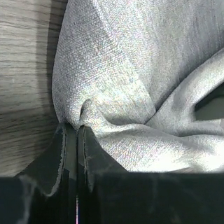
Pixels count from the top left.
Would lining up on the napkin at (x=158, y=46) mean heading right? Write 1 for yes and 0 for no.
1
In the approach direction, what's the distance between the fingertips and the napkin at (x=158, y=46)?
6.3 cm.
